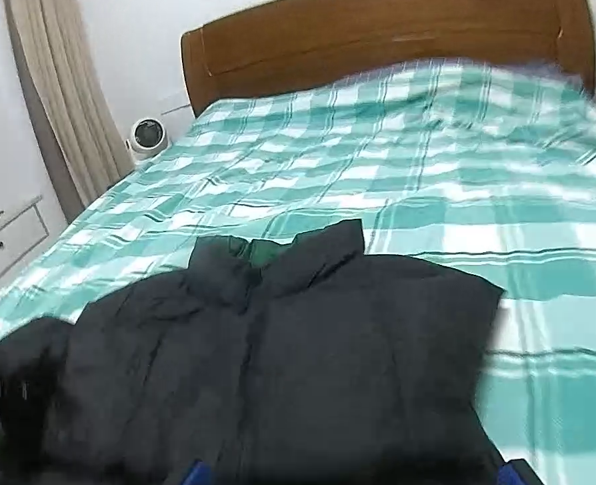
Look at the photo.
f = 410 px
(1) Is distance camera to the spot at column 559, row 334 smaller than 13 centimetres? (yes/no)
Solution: No.
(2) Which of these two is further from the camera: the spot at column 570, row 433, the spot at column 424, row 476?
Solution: spot at column 570, row 433
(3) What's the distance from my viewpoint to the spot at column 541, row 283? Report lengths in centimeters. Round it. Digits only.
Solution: 38
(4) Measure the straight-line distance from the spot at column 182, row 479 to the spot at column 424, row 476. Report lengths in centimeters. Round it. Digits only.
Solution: 16
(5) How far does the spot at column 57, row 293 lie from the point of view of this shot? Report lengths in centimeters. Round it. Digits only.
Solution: 70
